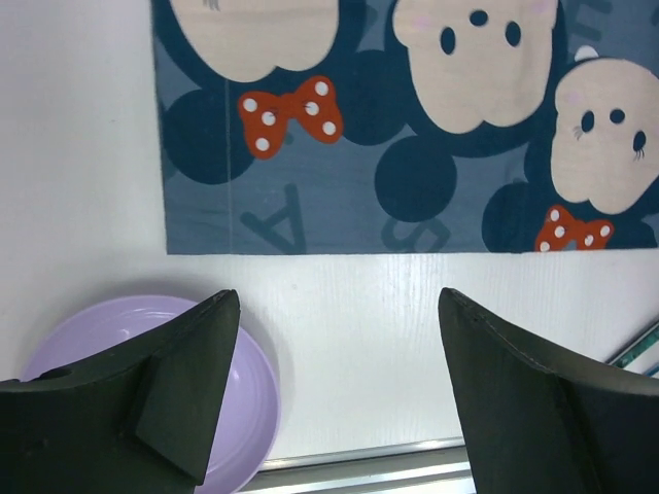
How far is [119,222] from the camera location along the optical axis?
30.7cm

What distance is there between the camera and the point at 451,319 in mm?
132

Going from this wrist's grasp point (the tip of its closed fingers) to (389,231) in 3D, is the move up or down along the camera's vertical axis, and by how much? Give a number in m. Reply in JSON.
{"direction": "up", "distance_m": 0.033}

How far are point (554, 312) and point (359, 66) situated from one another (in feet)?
0.961

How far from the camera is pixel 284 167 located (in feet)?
1.043

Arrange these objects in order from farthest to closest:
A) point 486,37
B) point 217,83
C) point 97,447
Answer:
point 486,37 → point 217,83 → point 97,447

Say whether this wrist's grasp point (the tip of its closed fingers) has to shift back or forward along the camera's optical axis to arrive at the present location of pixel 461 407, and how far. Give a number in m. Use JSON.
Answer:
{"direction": "back", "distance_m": 0.028}

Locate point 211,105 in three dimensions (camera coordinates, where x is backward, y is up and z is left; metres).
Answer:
(-0.300, 0.106, 0.092)

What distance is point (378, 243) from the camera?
1.129ft

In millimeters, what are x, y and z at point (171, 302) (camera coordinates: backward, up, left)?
(-310, -42, 126)

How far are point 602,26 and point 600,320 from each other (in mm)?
272

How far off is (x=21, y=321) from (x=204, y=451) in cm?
28.6

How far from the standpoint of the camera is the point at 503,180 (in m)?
0.350

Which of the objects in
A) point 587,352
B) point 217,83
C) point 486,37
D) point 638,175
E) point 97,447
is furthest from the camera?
point 587,352

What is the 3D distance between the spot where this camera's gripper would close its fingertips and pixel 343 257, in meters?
0.194

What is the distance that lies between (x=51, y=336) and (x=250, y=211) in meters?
0.173

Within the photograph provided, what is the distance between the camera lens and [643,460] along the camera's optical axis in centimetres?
5.3

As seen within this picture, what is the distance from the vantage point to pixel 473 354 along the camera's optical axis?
0.110 m

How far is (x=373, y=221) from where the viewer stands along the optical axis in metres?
0.339

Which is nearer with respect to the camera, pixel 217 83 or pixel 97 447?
pixel 97 447

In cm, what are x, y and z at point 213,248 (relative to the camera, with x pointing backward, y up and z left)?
(-32.1, -0.1, 9.7)

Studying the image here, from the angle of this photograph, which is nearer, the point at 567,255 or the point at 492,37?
the point at 492,37

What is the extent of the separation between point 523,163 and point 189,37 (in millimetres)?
288

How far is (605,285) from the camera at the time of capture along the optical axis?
394mm

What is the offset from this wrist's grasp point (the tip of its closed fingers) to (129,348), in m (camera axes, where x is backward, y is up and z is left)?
(0.058, -0.004, 0.048)

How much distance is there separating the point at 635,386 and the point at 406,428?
363mm

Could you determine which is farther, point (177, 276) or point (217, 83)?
point (177, 276)
